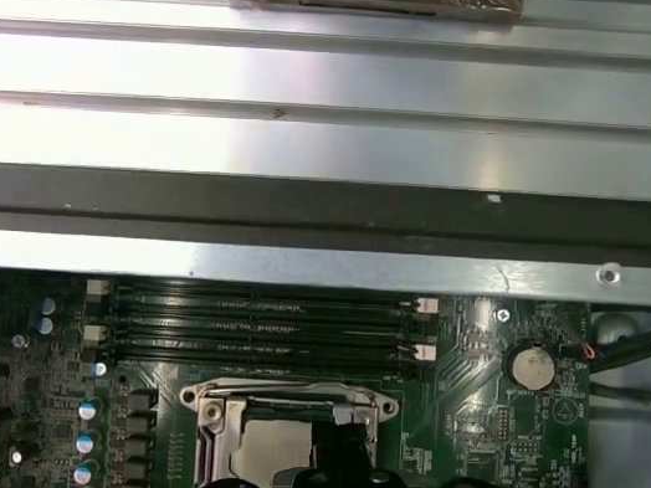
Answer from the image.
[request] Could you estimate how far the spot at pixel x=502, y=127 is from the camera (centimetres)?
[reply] 27.3 centimetres
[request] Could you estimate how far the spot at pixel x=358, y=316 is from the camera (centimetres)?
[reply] 23.3 centimetres
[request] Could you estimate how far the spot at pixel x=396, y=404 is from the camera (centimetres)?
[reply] 23.1 centimetres
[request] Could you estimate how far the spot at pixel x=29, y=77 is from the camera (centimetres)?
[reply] 26.1 centimetres
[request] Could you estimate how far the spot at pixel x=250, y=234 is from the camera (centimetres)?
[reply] 8.7 centimetres
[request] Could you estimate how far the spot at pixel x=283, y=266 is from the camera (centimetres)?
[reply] 8.7 centimetres
